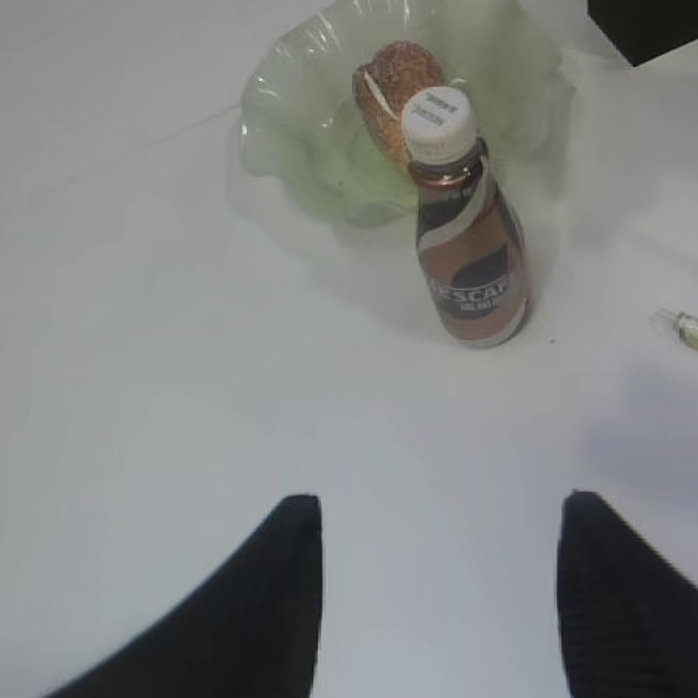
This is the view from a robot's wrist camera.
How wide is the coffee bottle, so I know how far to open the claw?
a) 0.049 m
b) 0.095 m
a) 0.049 m

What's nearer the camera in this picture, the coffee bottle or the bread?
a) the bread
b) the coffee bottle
b) the coffee bottle

